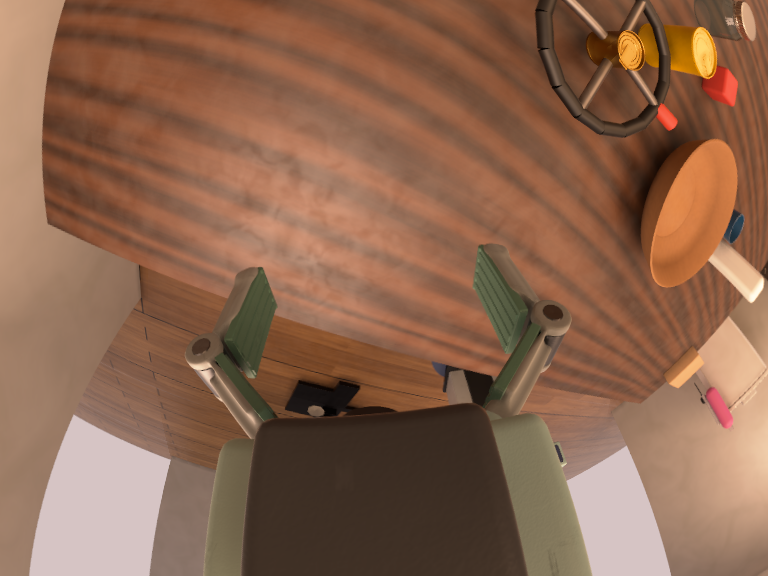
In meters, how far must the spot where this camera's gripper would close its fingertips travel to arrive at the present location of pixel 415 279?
0.255

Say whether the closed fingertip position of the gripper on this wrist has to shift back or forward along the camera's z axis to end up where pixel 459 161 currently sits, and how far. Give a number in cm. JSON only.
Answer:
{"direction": "forward", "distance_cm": 15.6}

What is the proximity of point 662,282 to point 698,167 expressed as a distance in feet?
0.689

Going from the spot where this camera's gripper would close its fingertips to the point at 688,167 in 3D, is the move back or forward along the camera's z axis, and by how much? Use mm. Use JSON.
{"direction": "forward", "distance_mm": 137}

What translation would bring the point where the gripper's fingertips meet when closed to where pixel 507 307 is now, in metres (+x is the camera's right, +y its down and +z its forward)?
(0.051, 0.013, -0.033)

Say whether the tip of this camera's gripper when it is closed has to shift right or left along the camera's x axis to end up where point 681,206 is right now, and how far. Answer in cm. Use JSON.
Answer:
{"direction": "right", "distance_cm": 51.2}

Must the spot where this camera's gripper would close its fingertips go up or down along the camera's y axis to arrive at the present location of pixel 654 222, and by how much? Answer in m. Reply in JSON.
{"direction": "up", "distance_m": 0.080}

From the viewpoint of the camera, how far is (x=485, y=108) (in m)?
0.256

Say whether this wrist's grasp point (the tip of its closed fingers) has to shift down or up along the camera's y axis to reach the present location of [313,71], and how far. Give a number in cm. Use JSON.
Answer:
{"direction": "up", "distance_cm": 19.7}

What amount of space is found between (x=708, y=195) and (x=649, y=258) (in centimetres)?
23.0

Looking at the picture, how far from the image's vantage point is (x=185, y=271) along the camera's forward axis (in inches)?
13.76

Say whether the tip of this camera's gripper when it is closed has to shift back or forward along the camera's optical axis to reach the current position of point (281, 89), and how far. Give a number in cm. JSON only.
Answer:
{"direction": "forward", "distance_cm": 9.6}

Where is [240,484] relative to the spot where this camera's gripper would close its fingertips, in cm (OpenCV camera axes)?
(-2.2, 4.4, -9.2)

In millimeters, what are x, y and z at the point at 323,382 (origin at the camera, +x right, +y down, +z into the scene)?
(-376, 588, 1781)

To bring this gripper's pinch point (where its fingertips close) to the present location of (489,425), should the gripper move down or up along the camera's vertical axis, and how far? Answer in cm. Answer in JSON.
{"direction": "down", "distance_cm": 2.3}

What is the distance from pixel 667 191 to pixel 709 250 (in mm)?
249

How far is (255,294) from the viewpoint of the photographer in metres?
0.116

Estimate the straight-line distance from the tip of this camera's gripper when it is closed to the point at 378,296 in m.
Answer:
0.264

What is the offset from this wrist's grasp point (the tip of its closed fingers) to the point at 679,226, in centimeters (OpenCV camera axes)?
(53.3, -10.4, 20.6)

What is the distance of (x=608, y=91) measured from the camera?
23.1 cm
